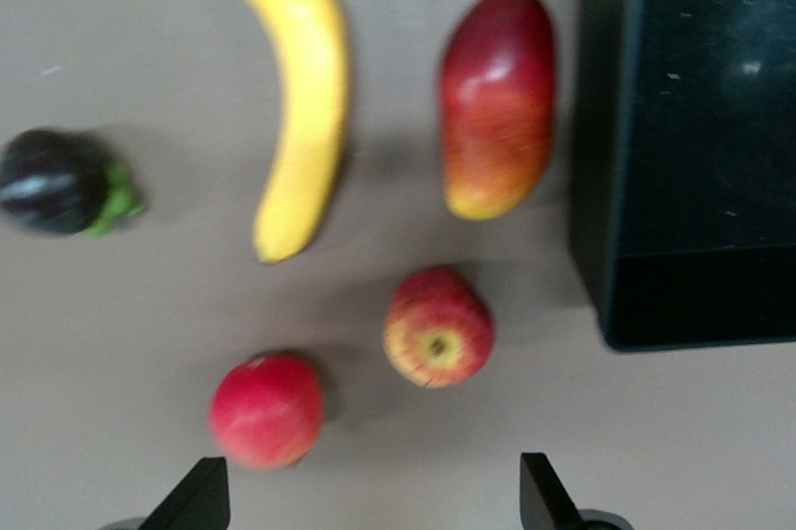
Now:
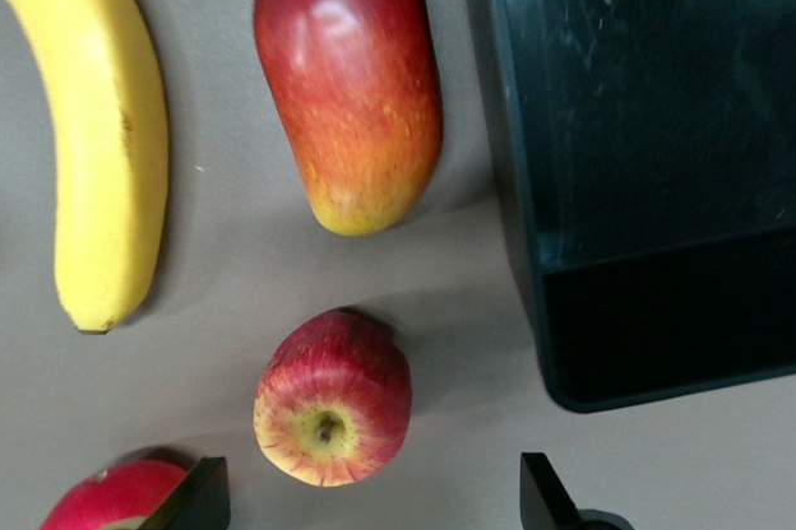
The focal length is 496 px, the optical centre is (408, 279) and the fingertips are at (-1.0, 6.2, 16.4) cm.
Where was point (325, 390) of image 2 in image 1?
[445, 322]
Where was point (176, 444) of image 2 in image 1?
[302, 347]
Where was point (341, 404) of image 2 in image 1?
[454, 332]
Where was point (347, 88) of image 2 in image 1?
[502, 132]
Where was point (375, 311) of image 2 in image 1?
[464, 270]
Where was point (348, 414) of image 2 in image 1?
[457, 339]
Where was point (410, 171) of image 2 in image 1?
[525, 186]
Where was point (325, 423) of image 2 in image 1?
[438, 344]
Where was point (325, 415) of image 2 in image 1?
[437, 339]
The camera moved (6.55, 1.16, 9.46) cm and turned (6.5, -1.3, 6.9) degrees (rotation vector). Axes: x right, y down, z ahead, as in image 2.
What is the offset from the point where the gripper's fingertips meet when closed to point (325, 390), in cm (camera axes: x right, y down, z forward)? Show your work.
Match in image 1: (445, 322)
Lens distortion: small
Corrected for the turn = (445, 322) rotated by (-6.5, 1.3, -6.9) degrees = (465, 374)
Parallax in x = 465 − 325 = 140 px
Pixels from centre = 465 − 408 = 57 px
Depth = (focal length × move right − pixels from centre × move ahead) / parallax = (496 × 6.55 − 57 × 9.46) / 140 = (3248.8 − 539.22) / 140 = 2709.58 / 140 = 19.4 cm
Right of the camera = (x − centre x) × depth / focal length = (325 − 408) × 19.4 / 496 = -3.2 cm
Down from the camera = (y − centre y) × depth / focal length = (390 − 279) × 19.4 / 496 = 4.3 cm
From the fingertips = (right, down, depth) − fingertips = (-3.2, 4.3, 19.4) − (-1.0, 6.2, 16.4) = (-2.2, -1.9, 3.0) cm
Between the fingers? no
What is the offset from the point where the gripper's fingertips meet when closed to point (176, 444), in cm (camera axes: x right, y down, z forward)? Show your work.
Match in image 1: (302, 347)
Lens distortion: small
Corrected for the turn = (302, 347) rotated by (-6.5, 1.3, -6.9) degrees = (324, 417)
Parallax in x = 324 − 176 = 148 px
Pixels from centre = 324 − 408 = -84 px
Depth = (focal length × move right − pixels from centre × move ahead) / parallax = (496 × 6.55 − (-84) × 9.46) / 148 = (3248.8 − (-794.64)) / 148 = 4043.44 / 148 = 27.3 cm
Right of the camera ≈ -12.9 cm
Down from the camera ≈ 9.2 cm
From the fingertips = (right, down, depth) − fingertips = (-12.9, 9.2, 27.3) − (-1.0, 6.2, 16.4) = (-11.9, 3.0, 10.9) cm
Between the fingers? no
